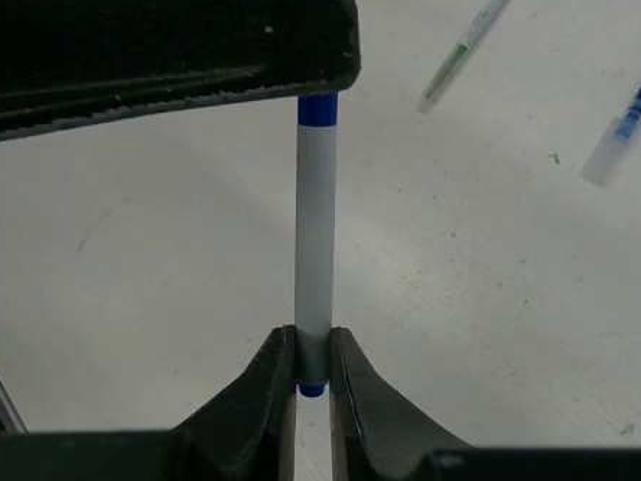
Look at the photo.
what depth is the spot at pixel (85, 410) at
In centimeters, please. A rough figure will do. about 40 cm
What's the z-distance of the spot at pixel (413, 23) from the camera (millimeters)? about 424 mm
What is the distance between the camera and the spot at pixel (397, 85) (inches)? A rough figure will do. about 16 in
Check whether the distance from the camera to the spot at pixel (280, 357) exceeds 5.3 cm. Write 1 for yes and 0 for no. 1
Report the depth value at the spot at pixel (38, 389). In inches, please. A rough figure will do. about 16 in
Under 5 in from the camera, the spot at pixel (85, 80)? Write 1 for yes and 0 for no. 1
